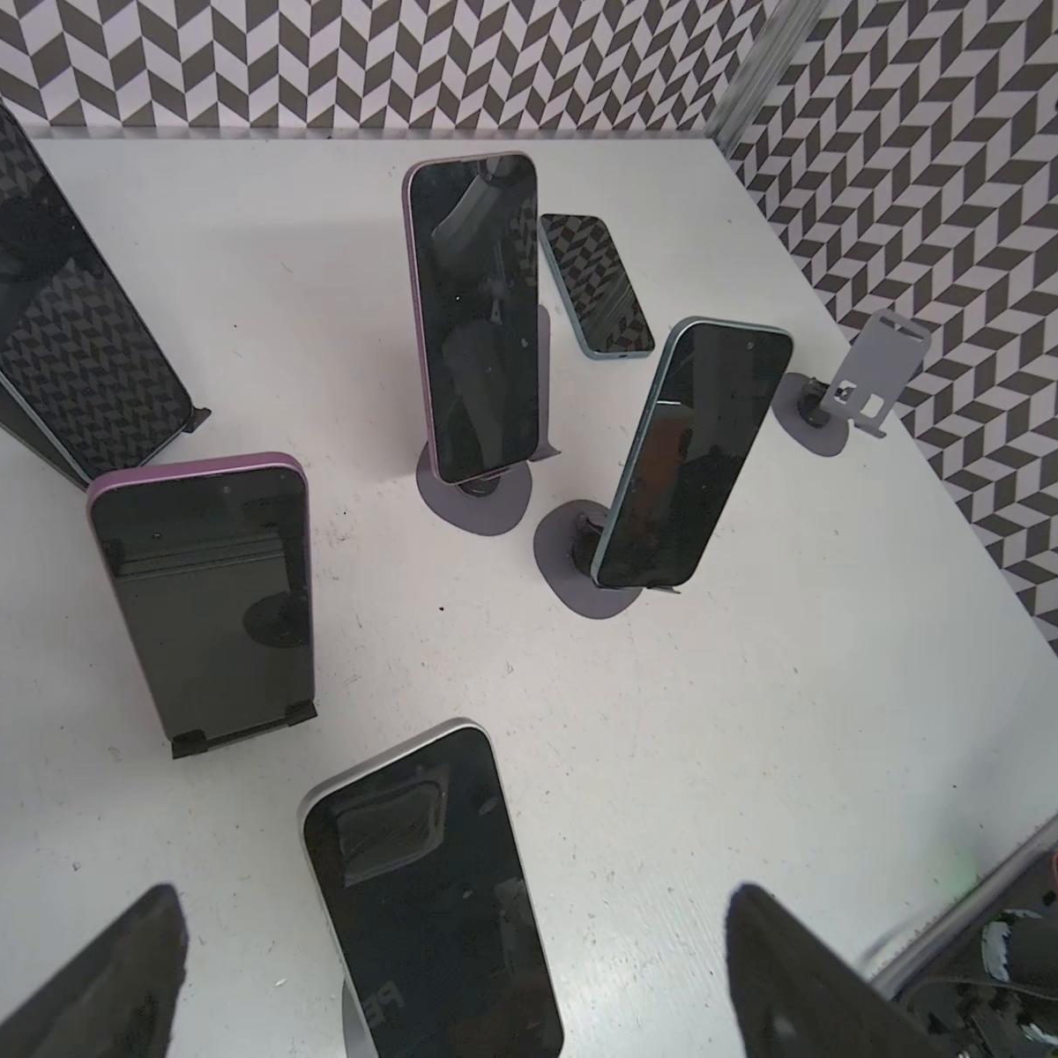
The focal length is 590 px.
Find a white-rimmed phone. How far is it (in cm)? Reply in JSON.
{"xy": [434, 906], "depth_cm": 21.2}
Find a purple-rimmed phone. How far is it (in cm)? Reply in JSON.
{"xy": [204, 596], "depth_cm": 23.3}
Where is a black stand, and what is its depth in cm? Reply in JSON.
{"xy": [192, 745], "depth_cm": 30.0}
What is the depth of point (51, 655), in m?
0.31
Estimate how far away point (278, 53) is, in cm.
47.5
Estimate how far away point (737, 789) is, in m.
0.39
